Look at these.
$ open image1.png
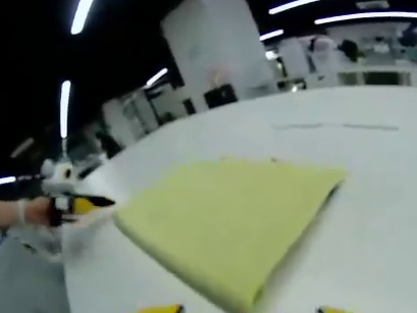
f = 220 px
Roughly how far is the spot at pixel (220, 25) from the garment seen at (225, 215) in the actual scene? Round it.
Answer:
About 315 cm
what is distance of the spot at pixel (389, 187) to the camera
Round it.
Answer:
About 18 cm
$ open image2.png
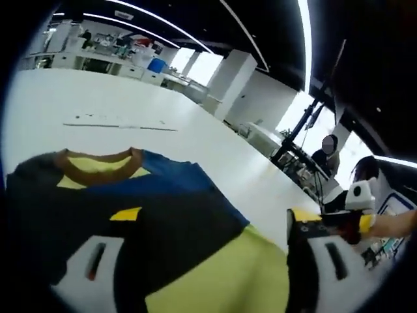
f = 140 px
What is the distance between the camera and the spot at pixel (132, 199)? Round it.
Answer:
About 13 cm
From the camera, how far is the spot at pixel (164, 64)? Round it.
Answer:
About 199 cm
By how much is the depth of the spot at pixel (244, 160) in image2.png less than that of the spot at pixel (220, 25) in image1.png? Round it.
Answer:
223 cm
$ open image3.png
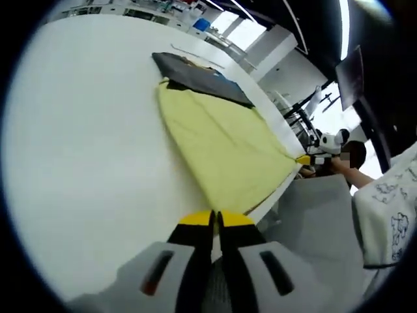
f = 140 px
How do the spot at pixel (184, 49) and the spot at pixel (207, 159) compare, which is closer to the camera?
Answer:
The spot at pixel (207, 159)
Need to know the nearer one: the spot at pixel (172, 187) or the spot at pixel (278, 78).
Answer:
The spot at pixel (172, 187)
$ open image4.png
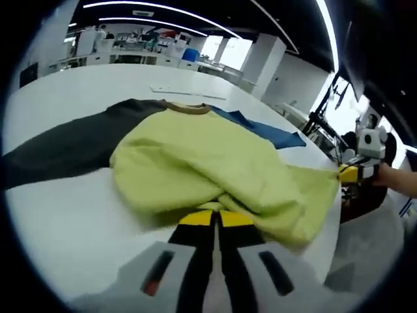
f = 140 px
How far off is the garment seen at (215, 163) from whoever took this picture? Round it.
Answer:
About 16 cm
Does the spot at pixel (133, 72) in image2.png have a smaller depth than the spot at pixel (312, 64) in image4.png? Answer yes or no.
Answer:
Yes
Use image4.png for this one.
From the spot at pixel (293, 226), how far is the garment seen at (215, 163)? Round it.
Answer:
About 12 cm
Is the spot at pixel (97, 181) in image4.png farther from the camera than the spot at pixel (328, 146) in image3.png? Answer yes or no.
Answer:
No
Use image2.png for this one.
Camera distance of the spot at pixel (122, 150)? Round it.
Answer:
About 19 cm
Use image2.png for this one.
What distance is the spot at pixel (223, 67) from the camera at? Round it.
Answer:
About 395 cm
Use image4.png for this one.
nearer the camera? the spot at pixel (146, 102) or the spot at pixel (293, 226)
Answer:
The spot at pixel (293, 226)
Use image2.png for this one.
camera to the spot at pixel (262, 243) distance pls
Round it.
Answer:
About 17 cm
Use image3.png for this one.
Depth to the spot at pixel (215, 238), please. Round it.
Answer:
About 14 cm
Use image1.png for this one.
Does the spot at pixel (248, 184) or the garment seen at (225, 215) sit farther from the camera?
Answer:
The spot at pixel (248, 184)
